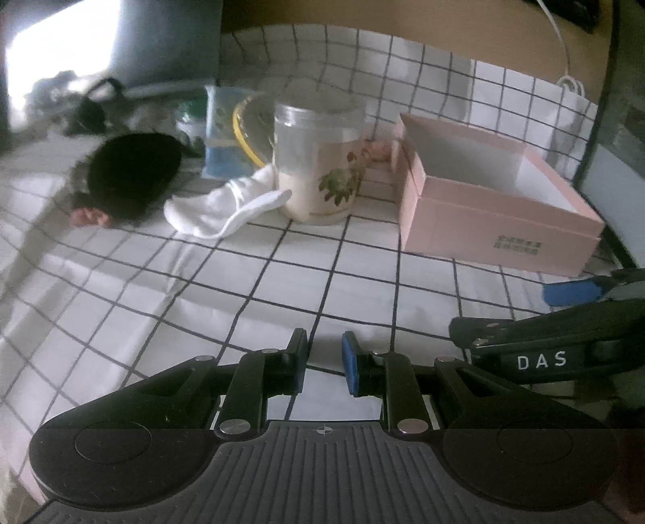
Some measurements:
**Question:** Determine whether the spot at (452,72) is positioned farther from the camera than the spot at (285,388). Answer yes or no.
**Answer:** Yes.

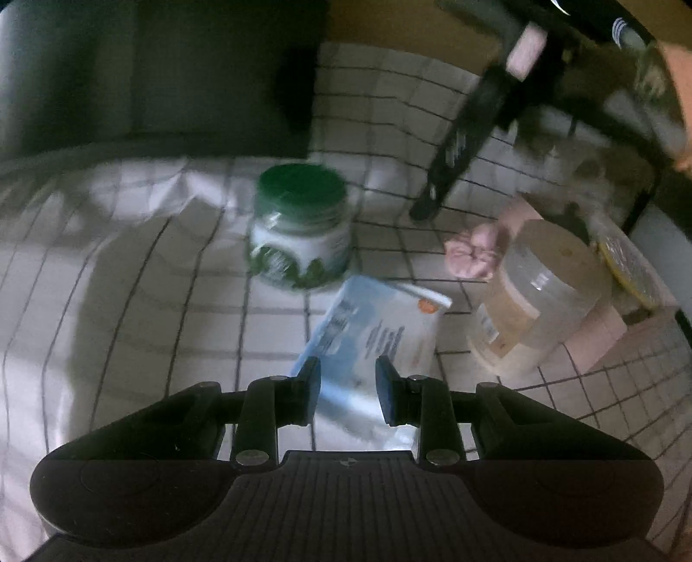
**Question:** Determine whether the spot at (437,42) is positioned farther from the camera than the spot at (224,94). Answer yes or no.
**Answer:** Yes.

